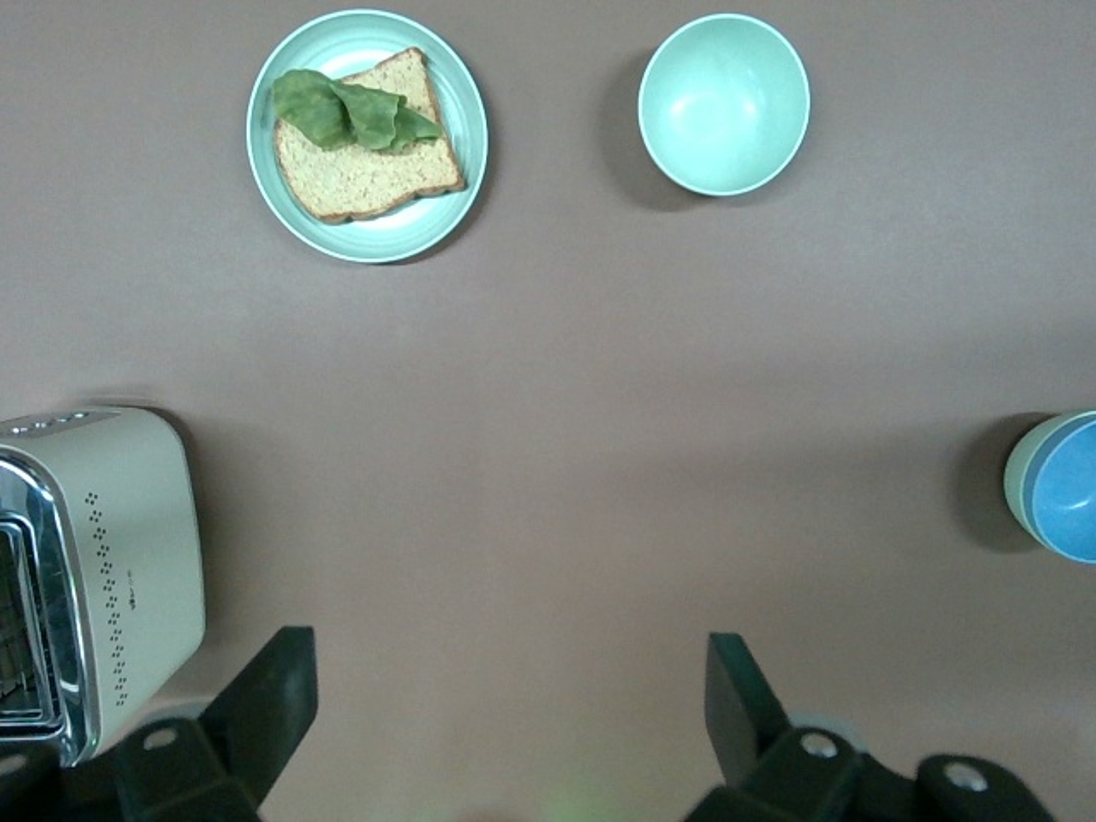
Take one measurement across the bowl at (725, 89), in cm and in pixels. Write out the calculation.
Actual span: about 13.3 cm
Opposite edges: (639, 105), (809, 105)
Span in pixels = 809 - 639 = 170 px
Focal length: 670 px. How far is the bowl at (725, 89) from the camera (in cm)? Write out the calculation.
Depth = focal length * actual span / span in pixels = 670 * 13.3 / 170 = 52.4 cm
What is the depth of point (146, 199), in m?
0.57
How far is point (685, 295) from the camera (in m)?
0.59
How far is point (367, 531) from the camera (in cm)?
62.8
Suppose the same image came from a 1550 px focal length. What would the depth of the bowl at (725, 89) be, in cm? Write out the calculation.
Depth = focal length * actual span / span in pixels = 1550 * 13.3 / 170 = 121.3 cm
